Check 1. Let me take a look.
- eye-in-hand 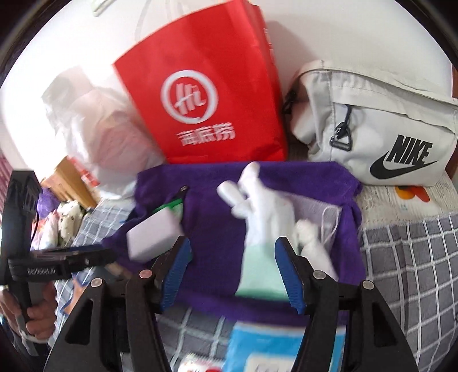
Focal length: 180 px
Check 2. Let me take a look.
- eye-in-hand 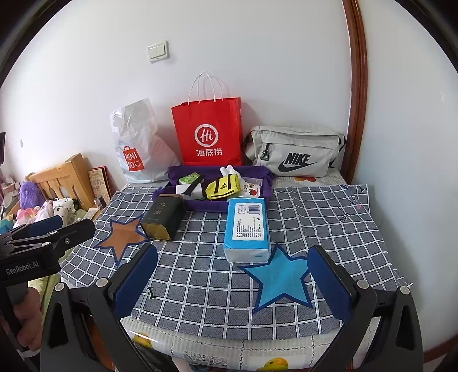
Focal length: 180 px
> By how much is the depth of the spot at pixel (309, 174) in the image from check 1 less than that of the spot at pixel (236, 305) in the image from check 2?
5.4 centimetres
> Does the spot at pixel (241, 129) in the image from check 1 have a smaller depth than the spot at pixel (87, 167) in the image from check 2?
yes
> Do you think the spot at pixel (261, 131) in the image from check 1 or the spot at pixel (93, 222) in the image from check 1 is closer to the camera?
the spot at pixel (261, 131) in the image from check 1
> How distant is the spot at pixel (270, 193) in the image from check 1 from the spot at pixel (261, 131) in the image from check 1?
approx. 9.7 centimetres
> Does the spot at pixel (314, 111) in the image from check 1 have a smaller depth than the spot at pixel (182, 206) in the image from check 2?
yes
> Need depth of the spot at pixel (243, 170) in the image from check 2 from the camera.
approx. 63.3 centimetres
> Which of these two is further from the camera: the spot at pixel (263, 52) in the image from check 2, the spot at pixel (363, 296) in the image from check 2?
the spot at pixel (263, 52) in the image from check 2
